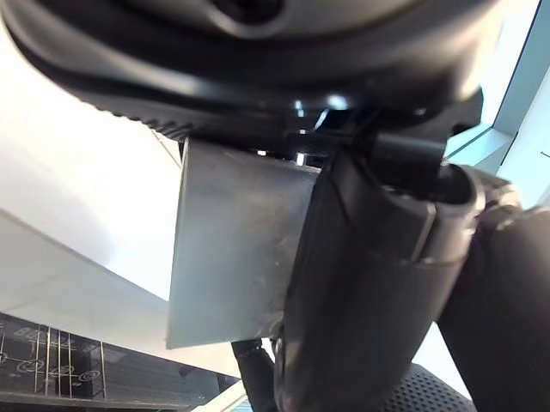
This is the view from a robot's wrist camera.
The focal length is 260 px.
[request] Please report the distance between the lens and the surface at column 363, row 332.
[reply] 5.9 centimeters.
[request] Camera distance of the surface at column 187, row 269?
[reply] 7.7 centimeters.
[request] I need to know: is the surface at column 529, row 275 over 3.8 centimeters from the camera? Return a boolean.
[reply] True
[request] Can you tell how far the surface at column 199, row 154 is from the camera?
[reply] 7.1 centimeters.
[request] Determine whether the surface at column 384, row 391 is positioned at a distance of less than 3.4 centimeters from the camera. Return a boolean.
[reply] False
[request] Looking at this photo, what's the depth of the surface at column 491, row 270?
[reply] 6.8 centimeters.
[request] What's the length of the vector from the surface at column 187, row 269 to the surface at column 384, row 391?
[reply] 6.2 centimeters.
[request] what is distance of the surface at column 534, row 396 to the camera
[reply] 6.1 centimeters.
